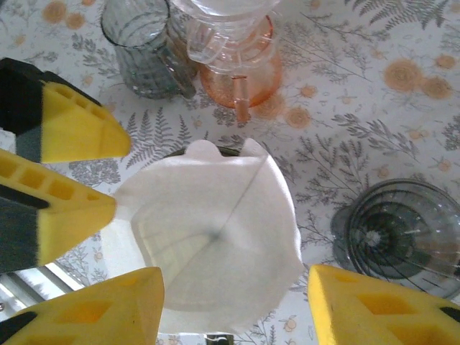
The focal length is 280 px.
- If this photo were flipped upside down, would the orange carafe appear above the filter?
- no
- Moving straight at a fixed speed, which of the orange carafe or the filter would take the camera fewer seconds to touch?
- the filter
